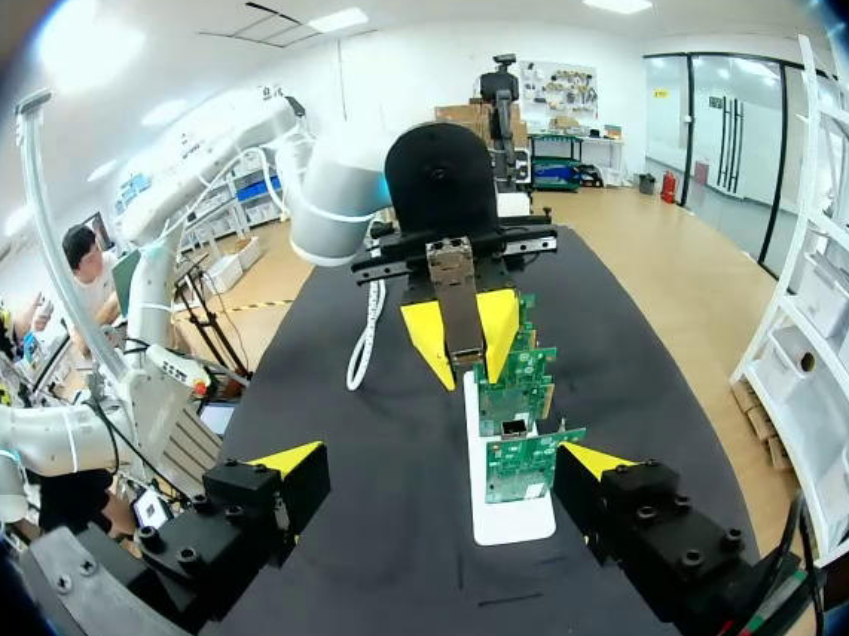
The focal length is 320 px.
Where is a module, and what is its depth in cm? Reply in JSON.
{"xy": [461, 311], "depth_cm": 11.2}
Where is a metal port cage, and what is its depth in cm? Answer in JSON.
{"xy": [513, 427], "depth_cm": 18.5}
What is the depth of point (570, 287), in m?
0.553
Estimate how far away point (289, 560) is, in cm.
23.7
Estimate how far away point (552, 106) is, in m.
3.233
